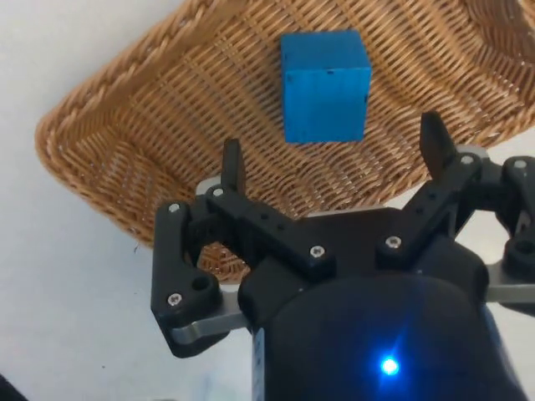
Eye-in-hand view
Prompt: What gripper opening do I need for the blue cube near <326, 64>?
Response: 5.1 cm

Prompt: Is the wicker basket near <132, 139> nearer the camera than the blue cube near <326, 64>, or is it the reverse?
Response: The blue cube

